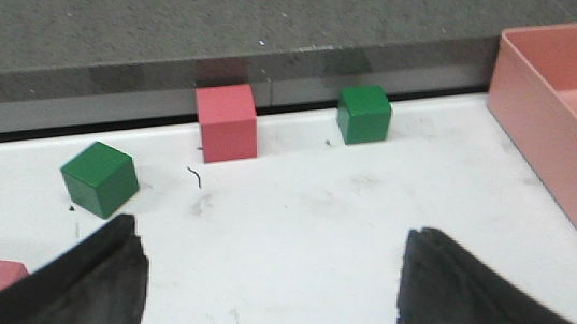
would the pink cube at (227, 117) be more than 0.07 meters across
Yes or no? no
